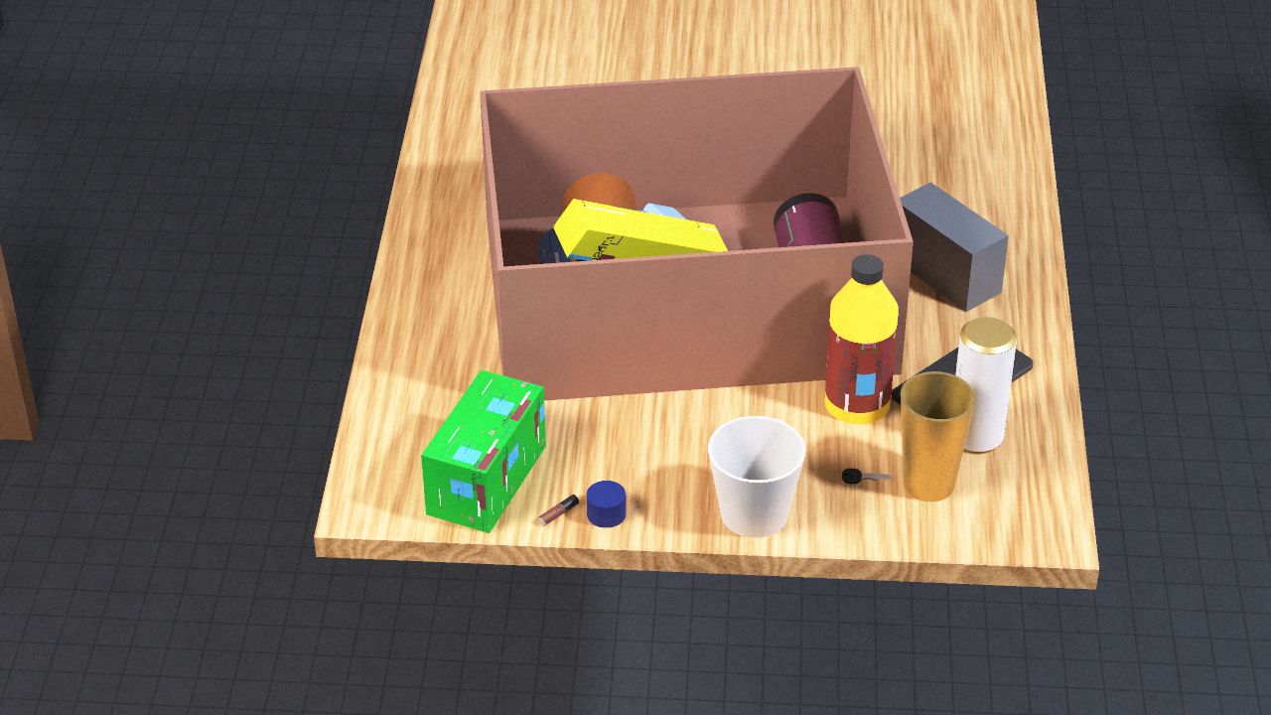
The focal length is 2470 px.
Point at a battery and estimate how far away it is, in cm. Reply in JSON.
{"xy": [558, 509], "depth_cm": 233.2}
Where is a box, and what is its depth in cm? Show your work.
Position in the image: (484, 451)
Edges: (440, 517), (527, 382)
Apparent span = sqrt((527 - 440)^2 + (517 - 382)^2) = 161 px
True span: about 15.3 cm
Distance from the camera = focal length * true span / apparent span = 2470 * 15.3 / 161 = 234.7 cm
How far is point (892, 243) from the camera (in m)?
2.378
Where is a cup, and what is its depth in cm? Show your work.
Position in the image: (933, 432)
Edges: (938, 371), (938, 500)
Apparent span = 500 - 371 = 129 px
True span: about 12.4 cm
Distance from the camera = focal length * true span / apparent span = 2470 * 12.4 / 129 = 237.4 cm
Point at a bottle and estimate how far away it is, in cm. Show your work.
Position in the image: (861, 346)
Edges: (828, 336), (894, 341)
Apparent span = sqrt((894 - 828)^2 + (341 - 336)^2) = 66 px
True span: about 6.4 cm
Distance from the camera = focal length * true span / apparent span = 2470 * 6.4 / 66 = 239.5 cm
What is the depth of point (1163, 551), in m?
3.562
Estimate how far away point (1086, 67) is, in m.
4.496
